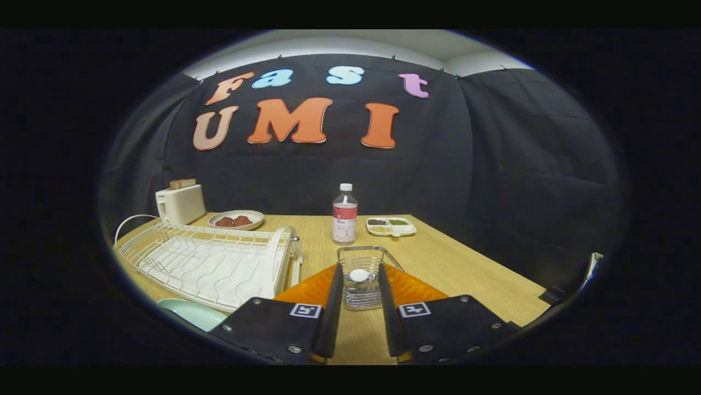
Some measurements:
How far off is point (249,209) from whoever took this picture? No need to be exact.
~66 cm
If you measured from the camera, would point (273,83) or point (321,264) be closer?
Point (321,264)
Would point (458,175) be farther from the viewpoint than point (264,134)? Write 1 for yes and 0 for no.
1
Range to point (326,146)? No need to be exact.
~66 cm
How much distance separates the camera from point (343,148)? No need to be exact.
~67 cm
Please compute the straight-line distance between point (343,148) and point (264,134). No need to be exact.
~33 cm
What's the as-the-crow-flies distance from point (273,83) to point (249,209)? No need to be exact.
~65 cm
